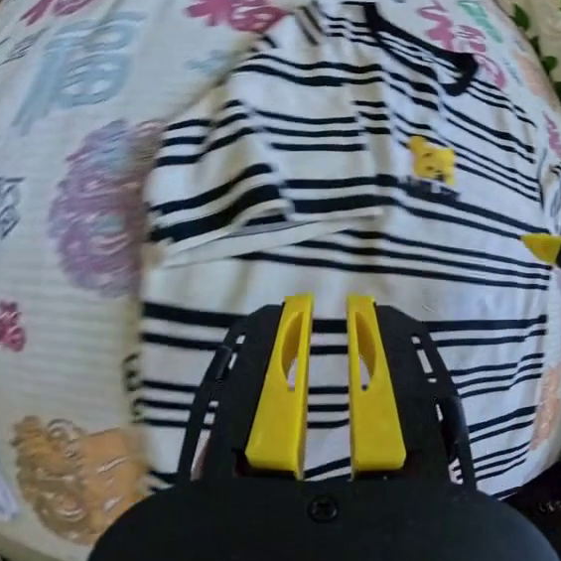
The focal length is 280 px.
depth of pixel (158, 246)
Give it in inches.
9.4 in
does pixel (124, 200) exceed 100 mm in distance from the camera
Yep
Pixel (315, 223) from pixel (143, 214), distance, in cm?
16.3 cm
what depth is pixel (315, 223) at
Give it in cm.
26.1 cm
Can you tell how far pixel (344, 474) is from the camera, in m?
0.254 m
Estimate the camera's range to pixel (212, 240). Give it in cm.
24.6 cm
